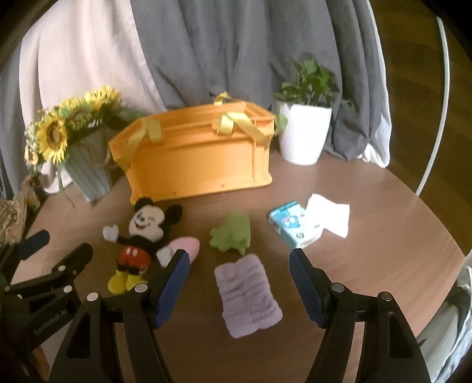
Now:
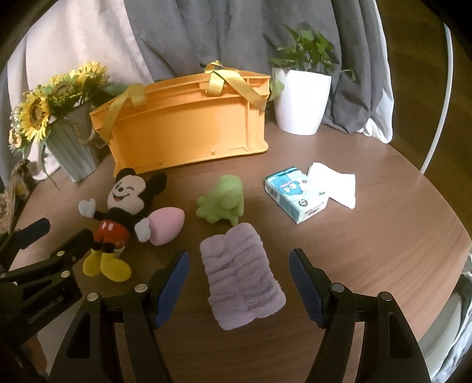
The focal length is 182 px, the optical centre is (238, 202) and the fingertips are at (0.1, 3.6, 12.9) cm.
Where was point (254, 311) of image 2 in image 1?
[257, 323]
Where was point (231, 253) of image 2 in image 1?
[240, 278]
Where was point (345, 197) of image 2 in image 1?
[338, 227]
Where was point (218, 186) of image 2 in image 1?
[229, 221]
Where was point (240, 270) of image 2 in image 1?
[247, 291]
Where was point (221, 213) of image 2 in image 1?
[231, 244]
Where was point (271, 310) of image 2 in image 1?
[270, 322]
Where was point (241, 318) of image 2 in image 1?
[247, 328]
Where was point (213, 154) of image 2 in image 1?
[222, 187]
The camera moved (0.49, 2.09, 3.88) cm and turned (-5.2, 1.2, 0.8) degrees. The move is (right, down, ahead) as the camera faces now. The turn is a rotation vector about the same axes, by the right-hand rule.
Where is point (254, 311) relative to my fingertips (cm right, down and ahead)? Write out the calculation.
Same point in image 1: (257, 323)
Lens distortion: too large to triangulate
Estimated depth: about 11.5 cm
Right of the camera: about 1.2 cm
Down from the camera: about 8.0 cm
Offset = (right, down, depth) - fingertips = (1.2, 8.0, 11.5) - (0.1, 3.6, 12.9) = (1.1, 4.4, -1.4) cm
Is that point where the fingertips would close? no
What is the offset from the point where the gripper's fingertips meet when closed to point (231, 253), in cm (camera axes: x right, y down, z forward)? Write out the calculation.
Same point in image 1: (240, 278)
Lens distortion: small
Corrected for the turn = (240, 278) rotated by (5.2, -1.2, -0.8) degrees = (237, 259)
Shift in x = 237 - 231 = 6 px, too small to triangulate
Estimated depth: about 14.0 cm
Right of the camera = (x - centre x) * depth / focal length = (231 - 238) * 14.0 / 182 = -0.5 cm
Down from the camera = (y - centre y) * depth / focal length = (253 - 202) * 14.0 / 182 = 3.9 cm
Offset = (right, down, depth) - fingertips = (-0.5, 3.9, 14.0) - (0.1, 3.6, 12.9) = (-0.6, 0.3, 1.1) cm
Is that point where the fingertips would close? maybe
